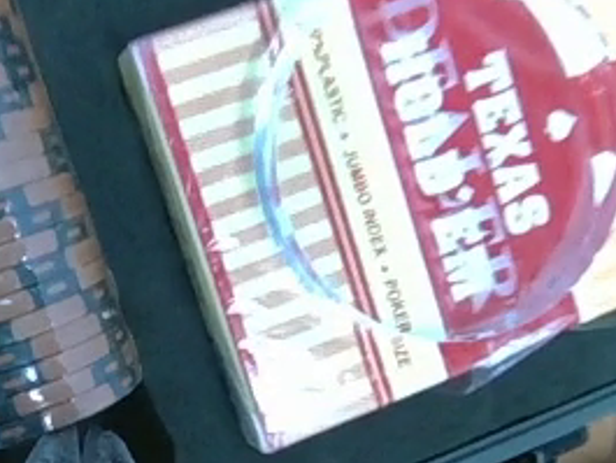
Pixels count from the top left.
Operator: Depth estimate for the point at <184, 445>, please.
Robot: 15.5 centimetres.
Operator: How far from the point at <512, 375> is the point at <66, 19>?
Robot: 9.3 centimetres.
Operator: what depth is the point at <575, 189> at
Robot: 16.9 centimetres.
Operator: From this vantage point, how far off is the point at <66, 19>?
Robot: 15.1 centimetres.
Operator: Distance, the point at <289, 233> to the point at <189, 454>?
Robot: 3.8 centimetres.
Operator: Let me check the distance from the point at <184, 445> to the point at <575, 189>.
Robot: 7.3 centimetres.
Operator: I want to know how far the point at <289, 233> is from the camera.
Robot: 15.2 centimetres.
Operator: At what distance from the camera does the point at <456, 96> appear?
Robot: 16.1 centimetres.
